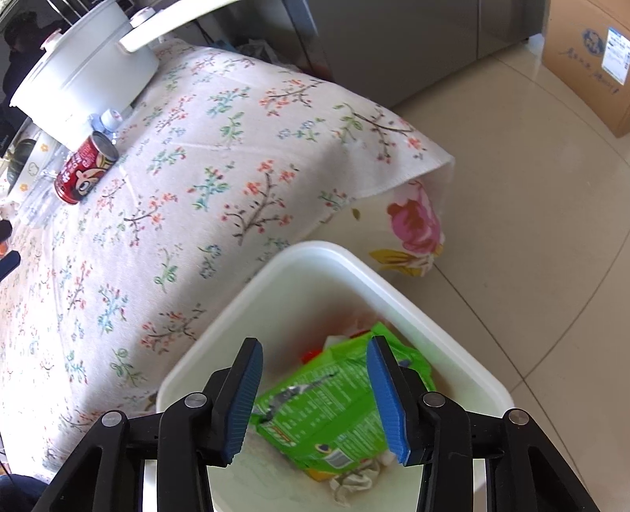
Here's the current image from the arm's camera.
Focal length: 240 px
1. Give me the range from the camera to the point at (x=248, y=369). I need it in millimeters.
92
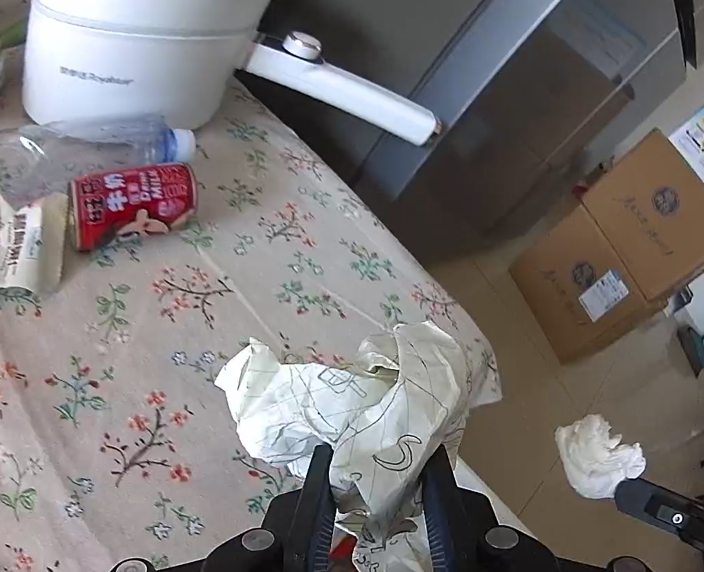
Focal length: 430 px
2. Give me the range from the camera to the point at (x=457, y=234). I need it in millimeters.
946
